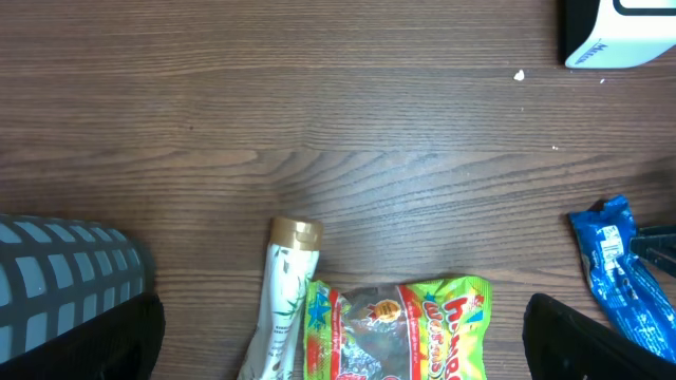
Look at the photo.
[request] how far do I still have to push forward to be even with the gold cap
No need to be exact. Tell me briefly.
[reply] 7in or so.
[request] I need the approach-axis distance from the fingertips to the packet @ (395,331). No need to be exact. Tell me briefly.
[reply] Close to 6in.
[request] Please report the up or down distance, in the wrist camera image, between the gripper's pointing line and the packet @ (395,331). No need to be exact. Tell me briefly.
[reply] 7in down in the tool frame.
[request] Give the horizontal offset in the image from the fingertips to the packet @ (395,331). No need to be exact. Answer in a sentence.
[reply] It's 2in right.
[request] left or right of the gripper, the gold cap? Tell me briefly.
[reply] Hmm, left.
